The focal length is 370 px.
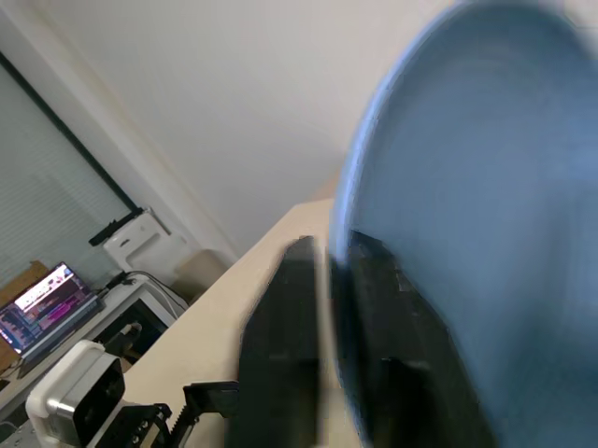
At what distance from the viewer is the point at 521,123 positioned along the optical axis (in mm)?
146

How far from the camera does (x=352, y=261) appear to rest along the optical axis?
0.078 m

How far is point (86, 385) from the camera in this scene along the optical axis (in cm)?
20.7

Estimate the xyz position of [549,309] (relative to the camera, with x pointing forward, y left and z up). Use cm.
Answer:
(15.8, -11.0, -3.7)

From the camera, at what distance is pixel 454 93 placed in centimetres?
12.2

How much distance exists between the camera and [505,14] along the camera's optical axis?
11.5cm

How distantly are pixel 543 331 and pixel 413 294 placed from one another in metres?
0.123

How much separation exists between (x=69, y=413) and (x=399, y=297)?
206mm

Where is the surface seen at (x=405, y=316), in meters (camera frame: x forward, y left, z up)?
(0.067, -0.020, -0.017)

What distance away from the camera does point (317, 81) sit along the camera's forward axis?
792mm

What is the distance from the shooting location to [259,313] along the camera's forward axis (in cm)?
6.5

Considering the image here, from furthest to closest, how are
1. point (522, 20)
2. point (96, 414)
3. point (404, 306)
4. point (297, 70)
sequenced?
point (297, 70)
point (96, 414)
point (522, 20)
point (404, 306)

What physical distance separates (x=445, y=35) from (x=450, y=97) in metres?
0.023

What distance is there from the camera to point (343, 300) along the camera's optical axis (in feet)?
0.250

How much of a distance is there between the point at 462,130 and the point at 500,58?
0.027 metres

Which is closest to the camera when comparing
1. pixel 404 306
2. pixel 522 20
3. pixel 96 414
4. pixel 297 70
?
pixel 404 306

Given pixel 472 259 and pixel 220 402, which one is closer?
pixel 472 259

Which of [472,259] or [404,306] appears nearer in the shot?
[404,306]

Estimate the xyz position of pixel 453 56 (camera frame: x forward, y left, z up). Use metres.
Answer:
(0.111, -0.048, 0.051)

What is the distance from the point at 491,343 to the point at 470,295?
2.3 centimetres

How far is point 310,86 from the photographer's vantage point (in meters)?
0.808

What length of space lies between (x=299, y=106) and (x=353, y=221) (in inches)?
31.89

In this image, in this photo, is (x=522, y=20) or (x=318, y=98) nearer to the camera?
(x=522, y=20)
